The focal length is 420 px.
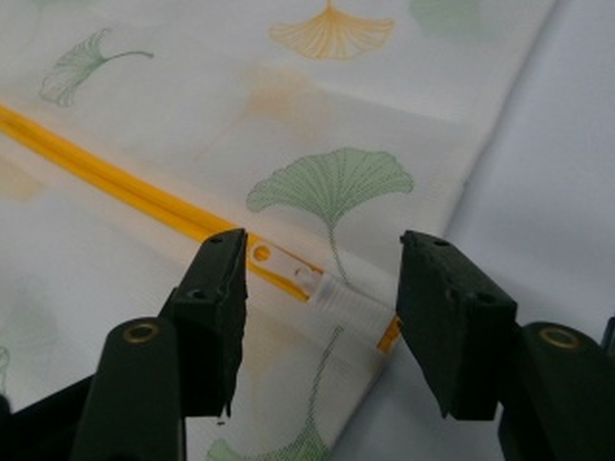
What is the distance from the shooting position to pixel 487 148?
14.9 cm

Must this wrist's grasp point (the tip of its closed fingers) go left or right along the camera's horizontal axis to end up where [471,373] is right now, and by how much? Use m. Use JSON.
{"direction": "right", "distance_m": 0.026}

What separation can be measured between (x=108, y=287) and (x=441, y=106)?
0.138 m

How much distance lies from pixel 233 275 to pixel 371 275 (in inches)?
2.47

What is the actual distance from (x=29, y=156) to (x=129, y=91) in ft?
0.173

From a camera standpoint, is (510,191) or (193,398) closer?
(193,398)

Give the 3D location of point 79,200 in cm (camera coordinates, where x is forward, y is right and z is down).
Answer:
(16.3, -9.2, -1.2)

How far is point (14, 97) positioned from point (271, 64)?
0.130 m

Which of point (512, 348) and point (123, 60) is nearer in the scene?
point (512, 348)

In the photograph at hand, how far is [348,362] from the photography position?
0.124m

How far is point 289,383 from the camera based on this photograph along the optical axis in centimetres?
12.3

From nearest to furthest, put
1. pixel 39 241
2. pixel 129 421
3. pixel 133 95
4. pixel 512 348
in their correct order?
pixel 129 421 < pixel 512 348 < pixel 39 241 < pixel 133 95

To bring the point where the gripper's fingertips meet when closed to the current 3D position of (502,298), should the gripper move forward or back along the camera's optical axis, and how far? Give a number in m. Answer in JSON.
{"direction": "back", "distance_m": 0.042}

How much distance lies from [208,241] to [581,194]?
0.119 m

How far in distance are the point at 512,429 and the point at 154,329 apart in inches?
2.27

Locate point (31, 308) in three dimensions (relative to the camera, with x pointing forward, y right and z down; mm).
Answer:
(146, -100, 28)

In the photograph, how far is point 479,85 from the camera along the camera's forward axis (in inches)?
6.33

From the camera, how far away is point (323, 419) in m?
0.118

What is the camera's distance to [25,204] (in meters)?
0.166

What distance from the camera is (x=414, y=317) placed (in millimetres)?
90

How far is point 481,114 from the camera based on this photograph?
0.155 metres

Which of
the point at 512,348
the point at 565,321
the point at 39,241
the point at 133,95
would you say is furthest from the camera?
the point at 133,95

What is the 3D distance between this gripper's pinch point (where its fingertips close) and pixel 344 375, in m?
0.038

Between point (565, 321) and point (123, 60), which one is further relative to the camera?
point (123, 60)

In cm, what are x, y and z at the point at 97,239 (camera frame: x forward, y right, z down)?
(15.4, -8.0, 0.3)

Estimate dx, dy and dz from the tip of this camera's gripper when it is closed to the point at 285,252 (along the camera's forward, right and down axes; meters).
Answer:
(0.028, -0.009, 0.001)

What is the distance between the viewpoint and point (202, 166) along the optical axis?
0.162m
